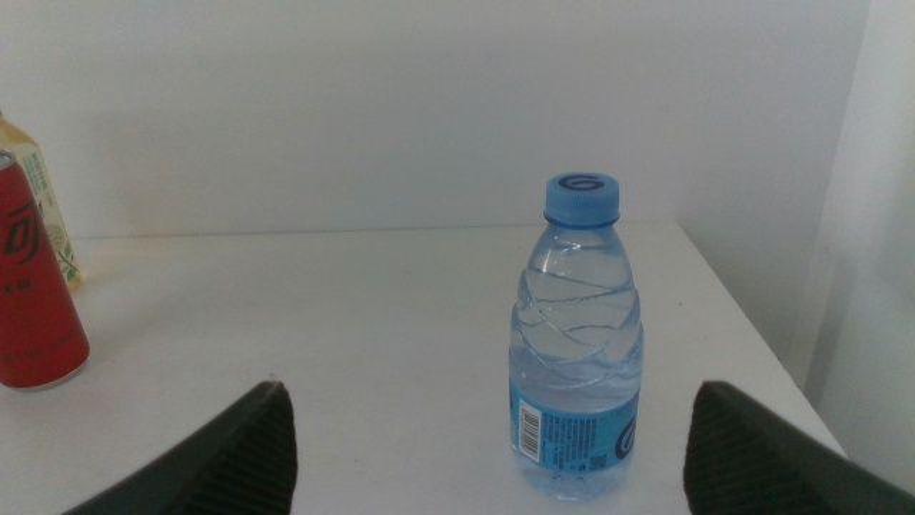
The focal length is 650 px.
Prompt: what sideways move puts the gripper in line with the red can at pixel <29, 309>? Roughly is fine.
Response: About 11 in left.

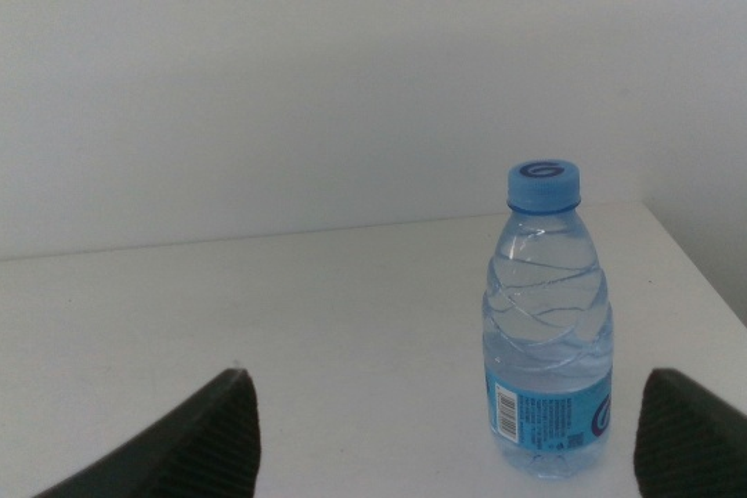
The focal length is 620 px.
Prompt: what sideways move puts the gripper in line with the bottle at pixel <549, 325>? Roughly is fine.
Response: About 2 in right.

